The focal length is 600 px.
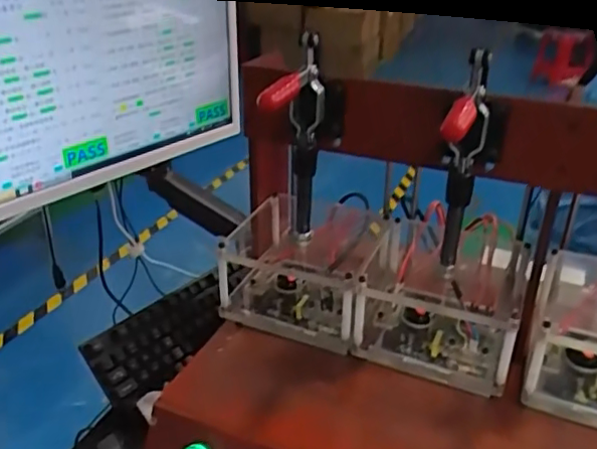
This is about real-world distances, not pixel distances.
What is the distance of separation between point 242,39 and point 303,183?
31.4cm

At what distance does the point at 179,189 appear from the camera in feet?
3.288

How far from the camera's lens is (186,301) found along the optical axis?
2.780 feet

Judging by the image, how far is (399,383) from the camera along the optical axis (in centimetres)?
59.6

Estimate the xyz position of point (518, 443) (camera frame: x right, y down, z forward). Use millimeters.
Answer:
(200, 199, 546)

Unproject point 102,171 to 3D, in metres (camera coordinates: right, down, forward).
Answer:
(-0.231, -0.062, 0.708)

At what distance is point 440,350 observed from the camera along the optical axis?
1.990 feet

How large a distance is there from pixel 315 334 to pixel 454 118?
30.5cm

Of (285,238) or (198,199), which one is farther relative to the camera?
(198,199)

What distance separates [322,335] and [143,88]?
35.6 centimetres

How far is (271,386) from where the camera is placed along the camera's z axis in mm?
601

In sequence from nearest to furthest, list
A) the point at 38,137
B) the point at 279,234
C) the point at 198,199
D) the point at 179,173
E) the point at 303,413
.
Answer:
the point at 303,413
the point at 38,137
the point at 279,234
the point at 179,173
the point at 198,199

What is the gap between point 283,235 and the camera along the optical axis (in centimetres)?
75.4

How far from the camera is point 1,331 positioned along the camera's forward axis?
2229 mm

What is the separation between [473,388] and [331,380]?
5.57 inches

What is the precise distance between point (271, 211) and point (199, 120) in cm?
16.8

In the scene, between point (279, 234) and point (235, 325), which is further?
point (279, 234)

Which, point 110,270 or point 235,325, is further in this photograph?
point 110,270

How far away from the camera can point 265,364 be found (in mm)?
631

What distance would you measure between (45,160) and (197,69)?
9.38 inches

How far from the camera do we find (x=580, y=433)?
1.812ft

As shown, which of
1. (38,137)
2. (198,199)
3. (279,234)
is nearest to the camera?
(38,137)

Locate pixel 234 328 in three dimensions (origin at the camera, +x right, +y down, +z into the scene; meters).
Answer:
(-0.072, 0.118, 0.680)
